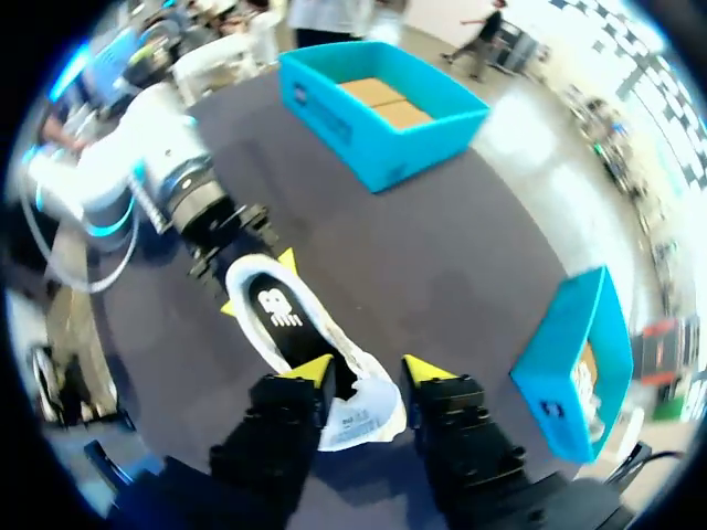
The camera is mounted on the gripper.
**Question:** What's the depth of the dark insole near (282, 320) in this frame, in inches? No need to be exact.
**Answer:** 10

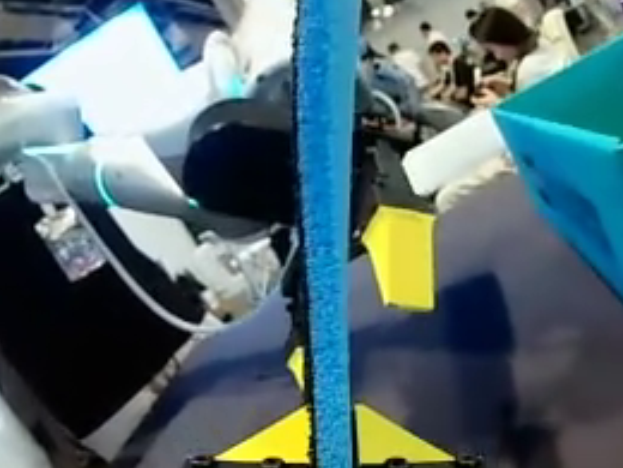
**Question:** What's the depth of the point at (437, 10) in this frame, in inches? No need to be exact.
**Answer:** 270

